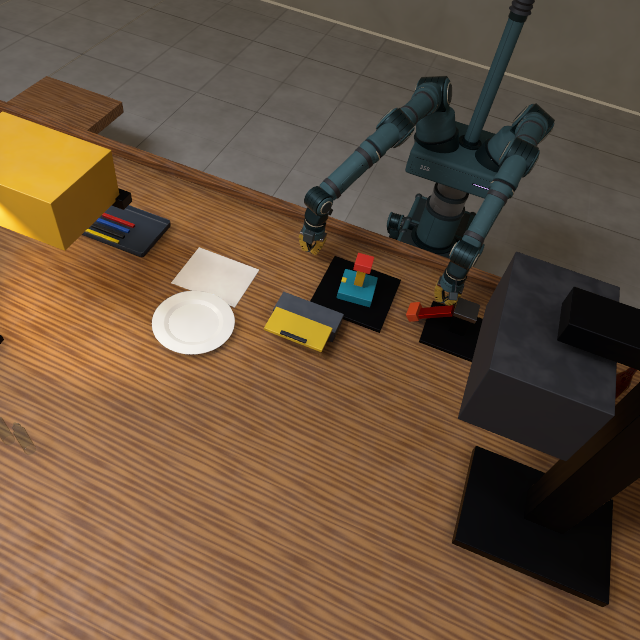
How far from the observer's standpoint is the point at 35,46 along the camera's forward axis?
13.134ft

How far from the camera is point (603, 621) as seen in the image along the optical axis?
1312 millimetres

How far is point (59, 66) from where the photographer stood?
152.88 inches

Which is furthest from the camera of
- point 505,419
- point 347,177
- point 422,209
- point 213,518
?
point 422,209

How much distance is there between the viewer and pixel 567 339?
1.016m

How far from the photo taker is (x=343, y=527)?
1371mm

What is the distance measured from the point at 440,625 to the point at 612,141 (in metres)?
4.012

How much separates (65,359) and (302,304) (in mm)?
684

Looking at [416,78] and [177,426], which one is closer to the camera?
[177,426]

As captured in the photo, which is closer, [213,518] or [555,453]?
[555,453]

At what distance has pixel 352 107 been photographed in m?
4.031

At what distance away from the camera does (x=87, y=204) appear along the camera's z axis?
1.320 meters

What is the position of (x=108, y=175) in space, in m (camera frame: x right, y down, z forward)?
(-0.504, -0.344, 1.358)

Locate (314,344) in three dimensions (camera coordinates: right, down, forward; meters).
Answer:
(-0.016, 0.070, 1.619)

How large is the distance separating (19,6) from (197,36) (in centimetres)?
135.4

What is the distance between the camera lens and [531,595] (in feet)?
4.356

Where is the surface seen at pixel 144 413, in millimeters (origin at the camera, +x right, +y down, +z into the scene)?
(-459, 245, 1492)

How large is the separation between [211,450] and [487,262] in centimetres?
222.1

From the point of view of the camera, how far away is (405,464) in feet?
4.908

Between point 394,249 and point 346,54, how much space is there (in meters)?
3.147

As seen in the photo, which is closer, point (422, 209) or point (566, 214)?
point (422, 209)

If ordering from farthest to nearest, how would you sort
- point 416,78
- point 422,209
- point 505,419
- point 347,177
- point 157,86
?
point 416,78, point 157,86, point 422,209, point 347,177, point 505,419

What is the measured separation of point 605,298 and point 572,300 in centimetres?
6.8
